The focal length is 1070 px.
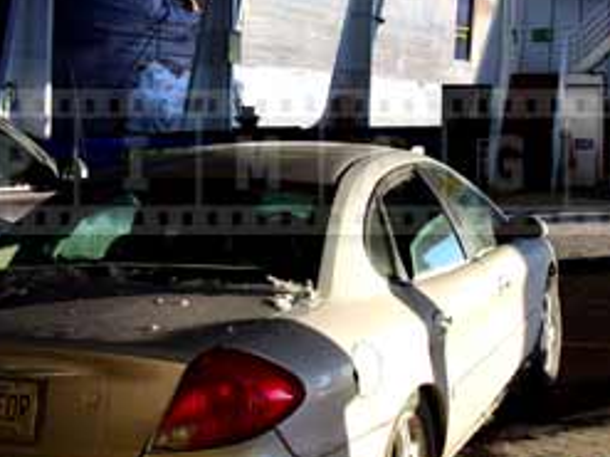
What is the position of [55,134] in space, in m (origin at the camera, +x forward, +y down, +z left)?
(18.09, -1.59, 4.20)

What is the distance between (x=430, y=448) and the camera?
3.95 metres

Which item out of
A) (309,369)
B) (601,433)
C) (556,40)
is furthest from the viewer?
(556,40)

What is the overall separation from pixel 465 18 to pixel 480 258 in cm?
2745

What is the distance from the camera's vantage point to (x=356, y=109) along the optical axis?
25.0 meters

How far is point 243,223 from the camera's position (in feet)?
12.7

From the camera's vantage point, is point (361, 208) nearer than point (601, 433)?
Yes

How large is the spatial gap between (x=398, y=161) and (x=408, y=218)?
0.82ft

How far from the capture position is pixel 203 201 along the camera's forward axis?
410 centimetres

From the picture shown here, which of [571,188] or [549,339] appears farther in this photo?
[571,188]

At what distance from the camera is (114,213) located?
414 cm

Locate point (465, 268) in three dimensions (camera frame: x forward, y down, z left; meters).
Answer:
(4.62, 0.17, -0.69)

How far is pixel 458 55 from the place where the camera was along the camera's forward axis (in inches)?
1295

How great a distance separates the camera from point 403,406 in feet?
11.9

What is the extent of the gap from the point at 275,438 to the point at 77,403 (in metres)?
0.56

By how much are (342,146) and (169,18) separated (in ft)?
58.0

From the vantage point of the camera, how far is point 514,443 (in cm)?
525

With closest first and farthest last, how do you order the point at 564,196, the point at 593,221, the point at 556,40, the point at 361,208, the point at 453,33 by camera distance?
1. the point at 361,208
2. the point at 593,221
3. the point at 564,196
4. the point at 556,40
5. the point at 453,33

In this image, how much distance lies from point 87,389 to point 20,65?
14.9 m

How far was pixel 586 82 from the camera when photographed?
21.3 metres

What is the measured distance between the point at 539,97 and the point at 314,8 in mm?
9479

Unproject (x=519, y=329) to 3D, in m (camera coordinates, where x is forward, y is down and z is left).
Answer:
(5.18, 0.48, -1.03)
